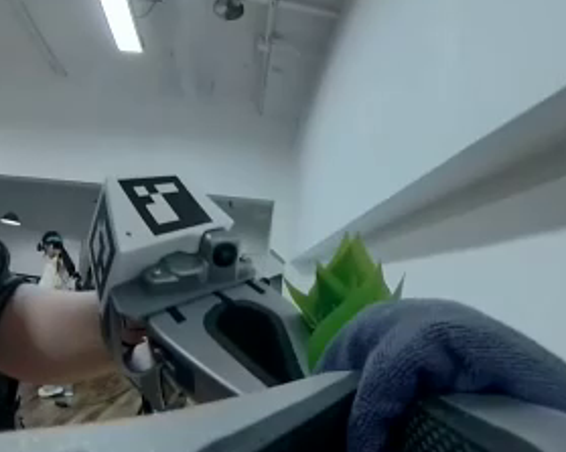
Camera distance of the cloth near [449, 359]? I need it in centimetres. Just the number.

7

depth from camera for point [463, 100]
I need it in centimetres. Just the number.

48

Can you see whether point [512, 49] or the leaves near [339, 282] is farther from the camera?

point [512, 49]

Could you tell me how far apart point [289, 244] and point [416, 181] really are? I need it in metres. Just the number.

2.53

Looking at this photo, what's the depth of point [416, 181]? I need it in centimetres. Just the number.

66

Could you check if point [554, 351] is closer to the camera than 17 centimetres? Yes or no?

No.

